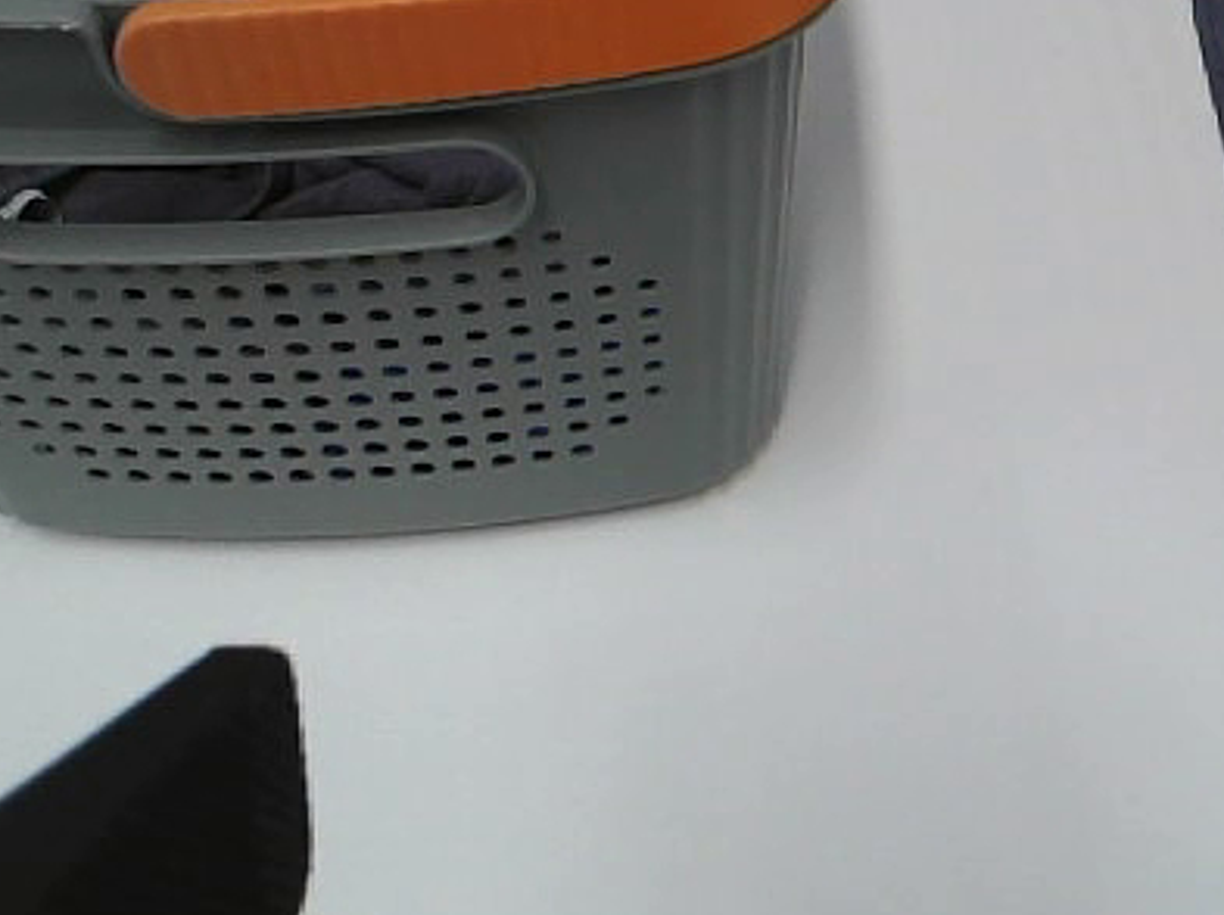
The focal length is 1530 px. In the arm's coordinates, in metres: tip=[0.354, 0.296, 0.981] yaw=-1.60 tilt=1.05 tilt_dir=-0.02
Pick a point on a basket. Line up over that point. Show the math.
Basket: at (359, 290)
Where the gripper would land: below the picture
Error right in the picture ≈ -0.096 m
Error up in the picture ≈ 0.175 m
Picture right, in the arm's axes = (cos(yaw), sin(yaw)) = (cos(-1.60), sin(-1.60)) = (-0.029, -1.000)
Picture up, in the arm's axes = (-sin(yaw), cos(yaw)) = (1.000, -0.029)
Move = error right × picture right + error up × picture up = -0.096 × (-0.029, -1.000) + 0.175 × (1.000, -0.029) = (0.178, 0.091) m
New position = tip + move = (0.354, 0.296) + (0.178, 0.091) = (0.532, 0.387) m
Distance to move = √(0.178² + 0.091²) = 0.200 m
Already lined up (within 0.02 m)? 0.200 ≥ 0.02, so no
